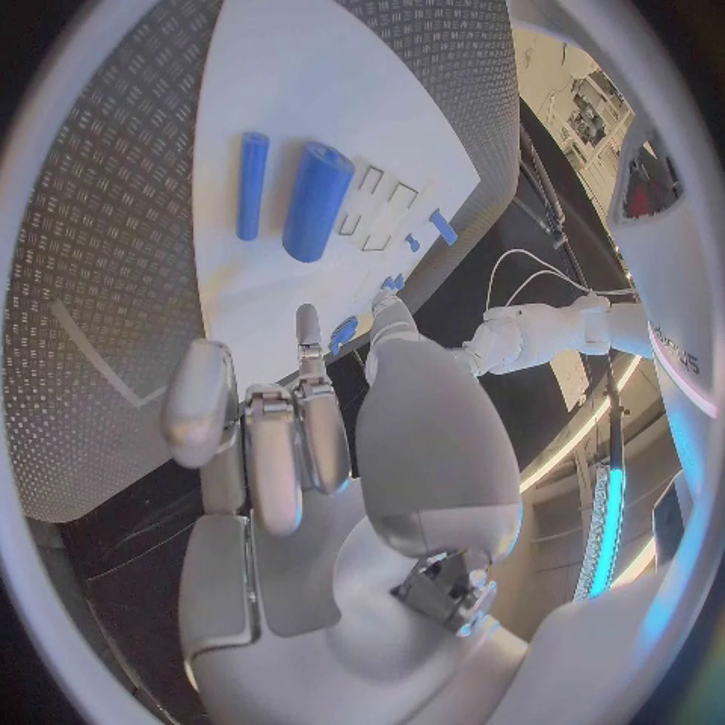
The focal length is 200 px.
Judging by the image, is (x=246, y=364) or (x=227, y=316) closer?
(x=227, y=316)

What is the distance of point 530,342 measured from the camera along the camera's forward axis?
320mm

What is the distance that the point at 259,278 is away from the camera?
0.521 ft

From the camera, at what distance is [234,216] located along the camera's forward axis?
10.4 cm

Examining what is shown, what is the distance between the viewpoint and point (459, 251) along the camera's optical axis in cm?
53.9

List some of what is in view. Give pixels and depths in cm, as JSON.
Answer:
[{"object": "cylinders", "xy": [314, 201], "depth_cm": 10.2}]

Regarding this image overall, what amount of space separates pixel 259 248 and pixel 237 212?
4.0 centimetres

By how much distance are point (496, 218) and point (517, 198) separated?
0.481 feet

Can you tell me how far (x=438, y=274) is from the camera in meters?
0.592

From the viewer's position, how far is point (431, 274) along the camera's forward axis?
0.538 meters

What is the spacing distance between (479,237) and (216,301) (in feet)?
2.396

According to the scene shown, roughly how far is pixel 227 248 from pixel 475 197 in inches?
16.10

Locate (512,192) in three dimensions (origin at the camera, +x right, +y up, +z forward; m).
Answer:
(0.448, 0.386, 0.400)

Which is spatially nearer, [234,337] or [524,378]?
[234,337]

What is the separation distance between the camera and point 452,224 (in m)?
0.340

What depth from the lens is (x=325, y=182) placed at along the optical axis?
3.67 inches

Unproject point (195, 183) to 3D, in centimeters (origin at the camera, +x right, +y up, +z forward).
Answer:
(-8.4, 7.6, 7.2)

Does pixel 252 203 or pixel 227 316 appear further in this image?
pixel 227 316
